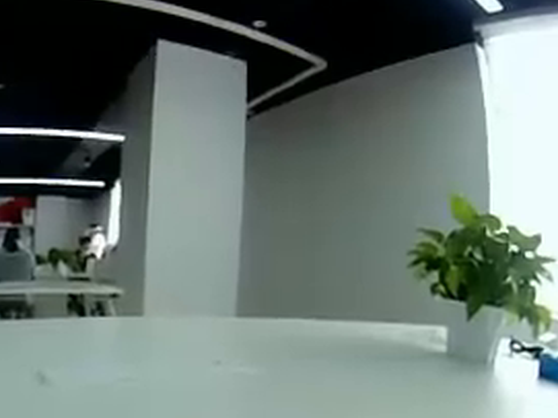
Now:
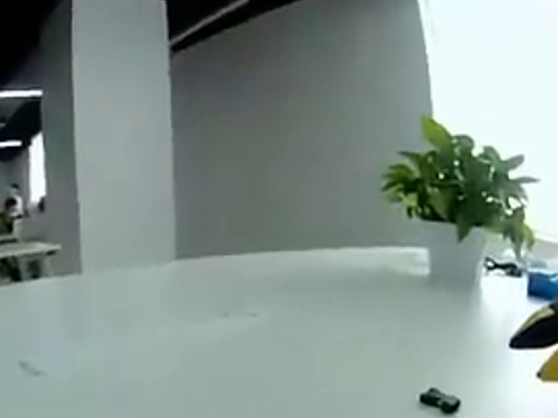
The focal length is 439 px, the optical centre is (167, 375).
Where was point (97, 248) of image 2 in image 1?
[161, 296]
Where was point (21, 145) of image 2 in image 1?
[104, 186]
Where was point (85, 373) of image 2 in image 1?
[82, 391]
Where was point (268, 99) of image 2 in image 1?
[337, 169]
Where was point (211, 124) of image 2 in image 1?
[282, 188]
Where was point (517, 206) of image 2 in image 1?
[531, 286]
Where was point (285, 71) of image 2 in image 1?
[354, 141]
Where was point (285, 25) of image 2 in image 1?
[356, 95]
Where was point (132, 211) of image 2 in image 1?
[196, 265]
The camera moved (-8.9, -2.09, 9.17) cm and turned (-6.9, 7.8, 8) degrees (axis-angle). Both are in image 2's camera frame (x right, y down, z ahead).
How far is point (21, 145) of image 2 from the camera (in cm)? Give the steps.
Match in image 1: (104, 186)
Lens distortion: too large to triangulate
Estimated depth ≈ 499.8 cm
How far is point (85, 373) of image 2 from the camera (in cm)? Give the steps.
Match in image 1: (82, 391)
Lens distortion: small
With the camera's turn undone = (82, 391) rotated by (6.9, -7.8, -8) degrees = (17, 354)
Shift in x = 17 - 85 = -68 px
Pixels from centre = 17 - 167 = -150 px
Depth = (focal length · move right - pixels from centre · move ahead) / shift = (439 · (-8.9) - (-150) · 9.17) / (-68) = (-3907.1 - (-1375.5)) / (-68) = -2531.6 / (-68) = 37.2 cm
